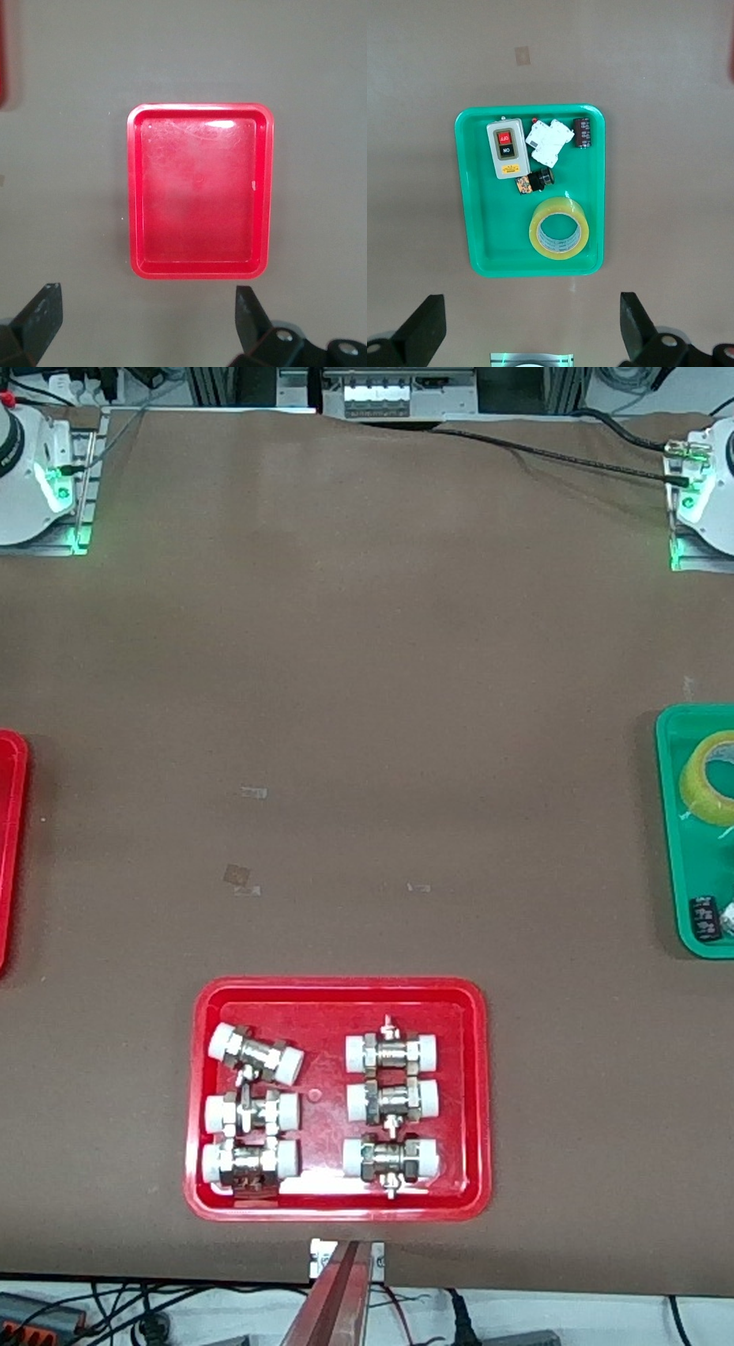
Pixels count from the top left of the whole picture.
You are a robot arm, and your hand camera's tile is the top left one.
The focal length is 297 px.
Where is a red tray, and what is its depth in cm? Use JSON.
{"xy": [200, 191], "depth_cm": 57.4}
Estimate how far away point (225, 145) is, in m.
0.56
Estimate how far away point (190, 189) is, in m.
0.57
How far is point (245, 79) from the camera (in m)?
0.54
